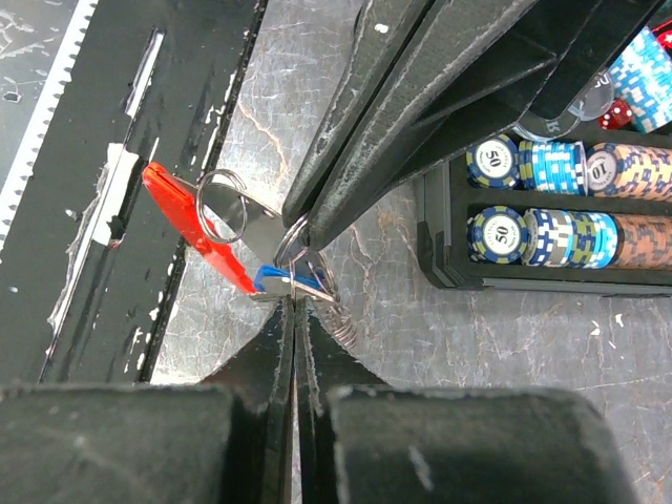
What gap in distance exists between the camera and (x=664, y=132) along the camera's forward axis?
0.366m

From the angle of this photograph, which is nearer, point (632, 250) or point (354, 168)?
point (354, 168)

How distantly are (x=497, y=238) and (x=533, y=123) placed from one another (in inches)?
3.37

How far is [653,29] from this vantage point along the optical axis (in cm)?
37.1

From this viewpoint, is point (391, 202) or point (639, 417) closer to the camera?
point (391, 202)

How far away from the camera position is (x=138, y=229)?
314mm

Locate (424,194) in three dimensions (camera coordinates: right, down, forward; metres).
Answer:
(0.064, -0.042, 0.339)

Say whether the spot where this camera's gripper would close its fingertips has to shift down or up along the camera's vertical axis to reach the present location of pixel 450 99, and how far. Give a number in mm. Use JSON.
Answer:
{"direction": "up", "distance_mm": 55}

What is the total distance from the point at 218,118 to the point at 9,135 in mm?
147

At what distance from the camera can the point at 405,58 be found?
0.319ft

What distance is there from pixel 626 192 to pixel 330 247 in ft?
0.699

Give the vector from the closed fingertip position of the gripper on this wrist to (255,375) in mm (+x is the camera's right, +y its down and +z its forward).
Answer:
(-1, 5, -66)

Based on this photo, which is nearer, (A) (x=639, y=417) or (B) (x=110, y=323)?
(B) (x=110, y=323)

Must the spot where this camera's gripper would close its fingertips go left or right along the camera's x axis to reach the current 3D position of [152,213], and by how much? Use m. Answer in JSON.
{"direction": "left", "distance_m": 0.119}

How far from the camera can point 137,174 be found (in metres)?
0.320

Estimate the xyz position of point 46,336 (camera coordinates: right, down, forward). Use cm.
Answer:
(-19.4, 5.7, 28.8)

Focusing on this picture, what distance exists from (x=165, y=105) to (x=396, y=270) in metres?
0.214

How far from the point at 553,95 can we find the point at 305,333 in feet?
0.330

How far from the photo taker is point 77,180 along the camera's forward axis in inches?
12.04

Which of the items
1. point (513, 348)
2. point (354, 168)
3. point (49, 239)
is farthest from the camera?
point (513, 348)

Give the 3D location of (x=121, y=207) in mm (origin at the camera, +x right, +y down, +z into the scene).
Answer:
(-154, -32, 313)

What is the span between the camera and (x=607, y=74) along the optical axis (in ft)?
1.135

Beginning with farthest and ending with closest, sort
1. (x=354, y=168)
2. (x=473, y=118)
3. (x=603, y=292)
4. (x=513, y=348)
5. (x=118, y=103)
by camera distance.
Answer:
(x=513, y=348), (x=603, y=292), (x=118, y=103), (x=473, y=118), (x=354, y=168)

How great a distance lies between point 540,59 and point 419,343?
0.850 ft

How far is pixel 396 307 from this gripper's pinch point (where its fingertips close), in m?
0.211

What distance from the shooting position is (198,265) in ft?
1.055

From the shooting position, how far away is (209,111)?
1.107 ft
